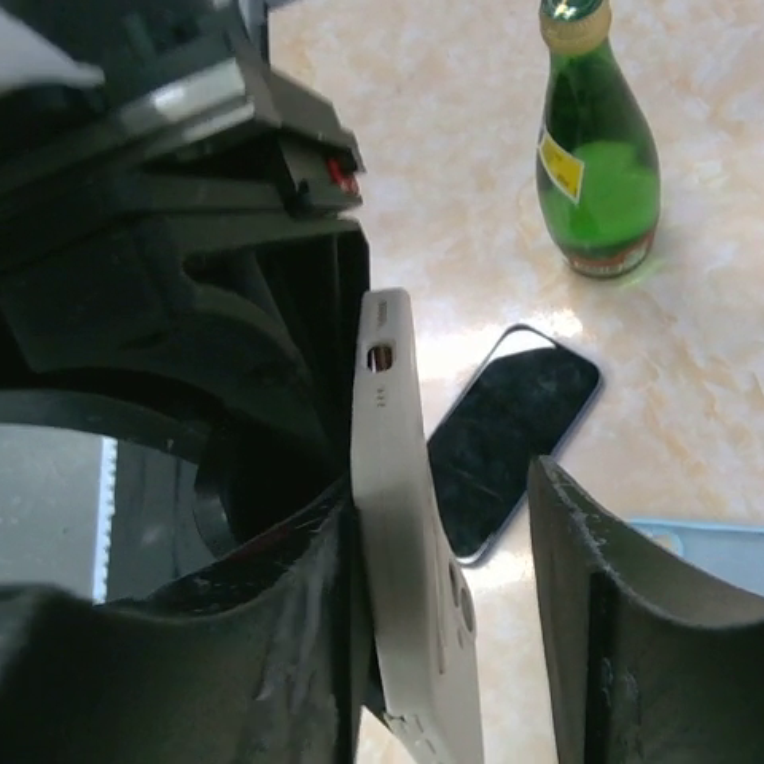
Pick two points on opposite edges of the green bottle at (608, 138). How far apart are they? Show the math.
Actual span ≈ 5.8 cm
Edge pixels: (540, 138), (651, 138)
Span in the image = 651 − 540 = 111 px
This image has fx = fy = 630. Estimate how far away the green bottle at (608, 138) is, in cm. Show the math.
Distance = focal length × actual span / span in the image = 630 × 5.8 / 111 = 32.9 cm
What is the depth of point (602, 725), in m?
0.061
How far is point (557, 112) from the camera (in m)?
0.289
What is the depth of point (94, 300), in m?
0.073
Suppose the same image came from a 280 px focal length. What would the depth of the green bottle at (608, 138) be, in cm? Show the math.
Distance = focal length × actual span / span in the image = 280 × 5.8 / 111 = 14.6 cm
